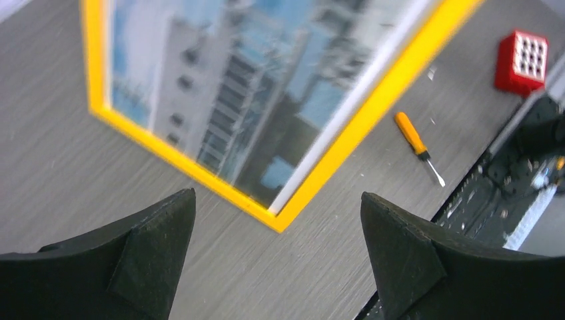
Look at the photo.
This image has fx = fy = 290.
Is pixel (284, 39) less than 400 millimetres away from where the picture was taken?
yes
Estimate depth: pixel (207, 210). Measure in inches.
Estimated at 16.7 inches.
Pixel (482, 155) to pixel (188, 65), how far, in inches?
Estimated: 19.1 inches.
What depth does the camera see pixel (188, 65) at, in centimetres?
Close to 29.9 centimetres.
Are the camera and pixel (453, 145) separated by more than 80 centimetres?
no
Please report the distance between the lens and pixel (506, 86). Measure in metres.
About 0.494 metres from the camera.
